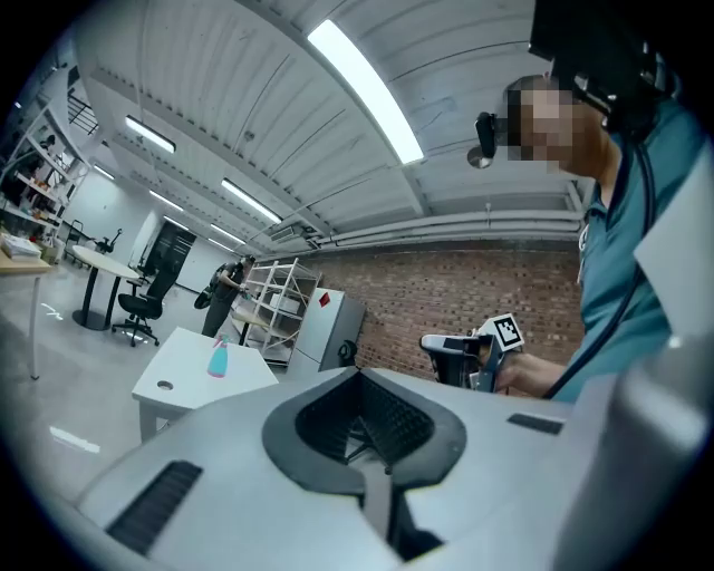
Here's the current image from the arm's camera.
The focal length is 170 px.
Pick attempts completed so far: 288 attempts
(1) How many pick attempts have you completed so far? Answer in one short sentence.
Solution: I have completed 288 attempts so far.
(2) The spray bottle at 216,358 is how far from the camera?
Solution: 0.58 m from the camera.
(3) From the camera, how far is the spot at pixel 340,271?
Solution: Maybe 3.04 m.
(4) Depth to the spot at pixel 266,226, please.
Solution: The depth is 4.00 m.
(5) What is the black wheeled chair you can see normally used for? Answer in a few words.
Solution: Sitting at a desk
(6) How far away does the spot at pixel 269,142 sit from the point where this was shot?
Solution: 1.59 m.
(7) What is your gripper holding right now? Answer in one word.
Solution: Nothing
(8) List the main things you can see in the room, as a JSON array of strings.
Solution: ["spray bottle", "white table", "round table", "office chair", "shelves", "fridge-like cabinet", "brick wall", "ceiling lights", "people"]
